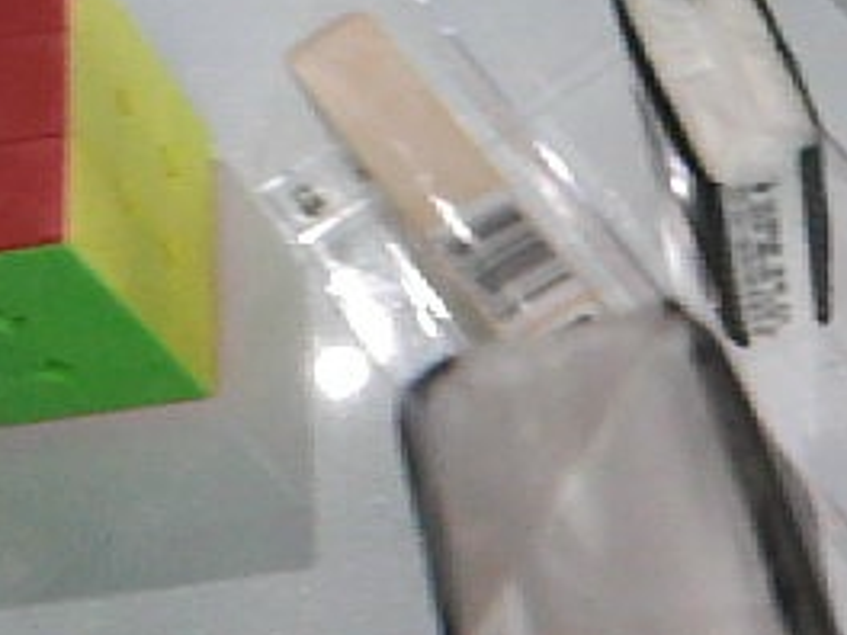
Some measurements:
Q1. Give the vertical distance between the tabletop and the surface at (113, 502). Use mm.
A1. roughly 0 mm

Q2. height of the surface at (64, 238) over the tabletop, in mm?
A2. roughly 92 mm

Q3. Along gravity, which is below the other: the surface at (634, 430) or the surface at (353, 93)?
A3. the surface at (353, 93)

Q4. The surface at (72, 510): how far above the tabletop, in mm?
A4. roughly 0 mm

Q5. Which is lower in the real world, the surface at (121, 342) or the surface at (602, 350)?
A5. the surface at (121, 342)

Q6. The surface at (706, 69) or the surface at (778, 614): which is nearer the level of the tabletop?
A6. the surface at (706, 69)

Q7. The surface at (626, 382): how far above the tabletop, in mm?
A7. roughly 303 mm

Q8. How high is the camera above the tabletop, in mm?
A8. roughly 397 mm

